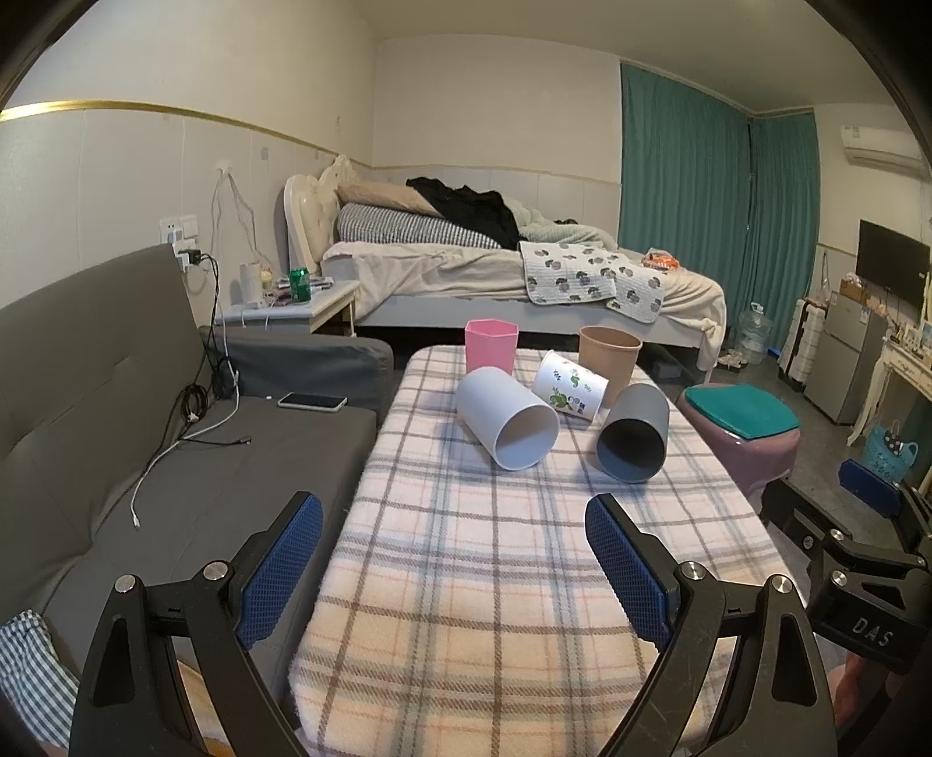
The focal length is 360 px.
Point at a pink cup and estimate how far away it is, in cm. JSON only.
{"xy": [490, 340], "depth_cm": 40.0}
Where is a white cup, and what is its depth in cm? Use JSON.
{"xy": [564, 385], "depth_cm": 40.1}
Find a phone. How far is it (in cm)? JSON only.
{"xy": [296, 400], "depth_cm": 81.8}
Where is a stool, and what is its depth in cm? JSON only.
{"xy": [752, 463], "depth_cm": 45.0}
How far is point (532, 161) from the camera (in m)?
2.41
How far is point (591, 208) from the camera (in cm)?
254.8
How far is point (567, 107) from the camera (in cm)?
213.8
